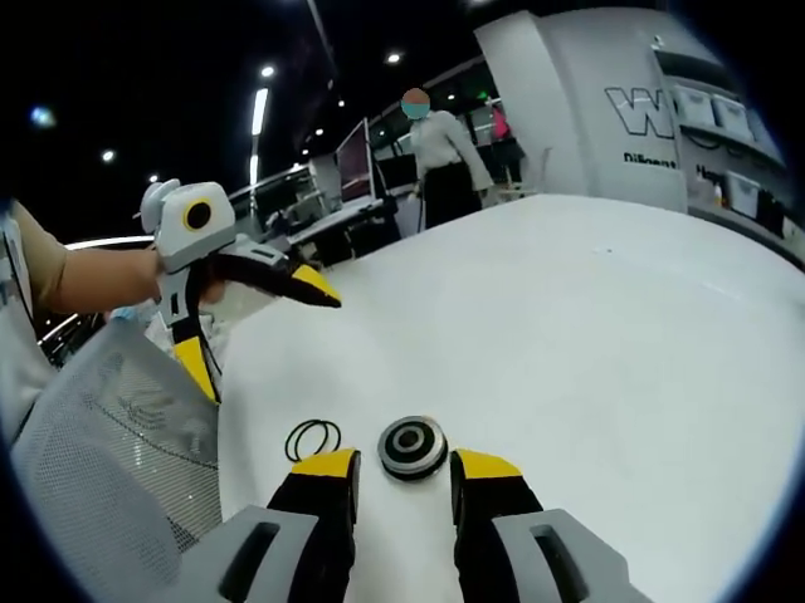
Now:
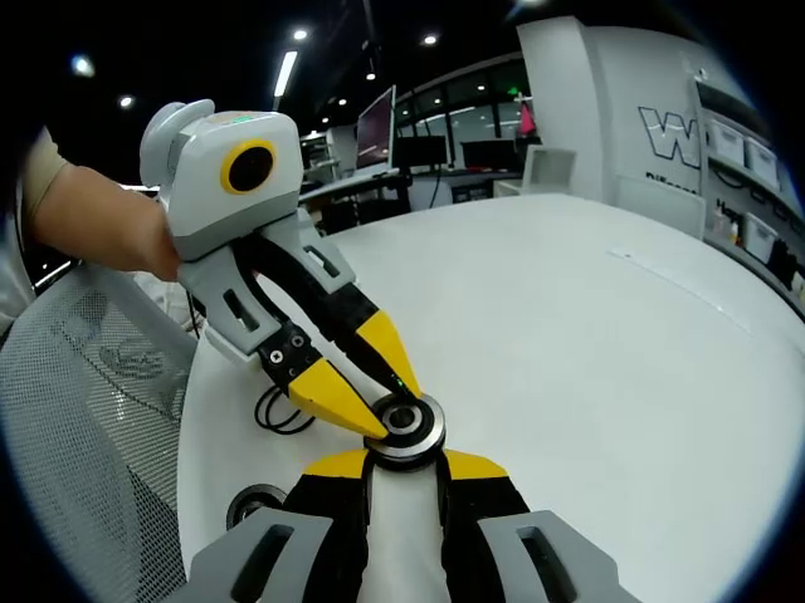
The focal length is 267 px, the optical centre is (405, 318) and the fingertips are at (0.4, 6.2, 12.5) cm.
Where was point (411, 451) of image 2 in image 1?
[417, 465]
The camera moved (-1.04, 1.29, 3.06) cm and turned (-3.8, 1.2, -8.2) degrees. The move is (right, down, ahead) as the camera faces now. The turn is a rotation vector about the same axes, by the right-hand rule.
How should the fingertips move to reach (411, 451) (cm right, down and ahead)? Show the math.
Match in image 1: (417, 465)
Lens distortion: too large to triangulate
Depth by eye ≈ 11.3 cm
Right of the camera ≈ 0.3 cm
Down from the camera ≈ 6.2 cm
Offset = (right, down, depth) − fingertips = (0.3, 6.2, 11.3) − (0.4, 6.2, 12.5) = (-0.1, 0.0, -1.2) cm
Between the fingers? yes
